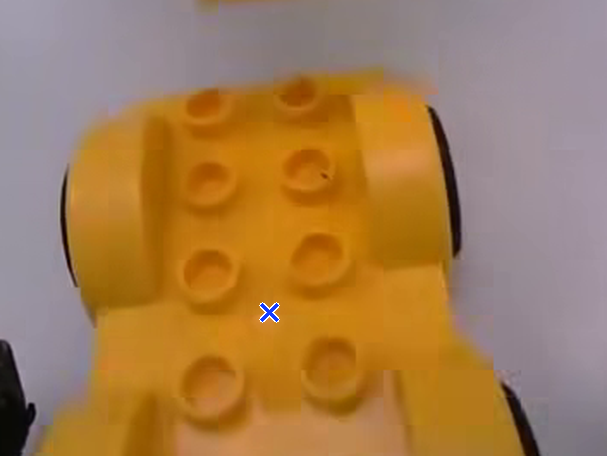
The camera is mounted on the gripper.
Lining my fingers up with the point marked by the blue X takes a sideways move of 1 cm to the left.
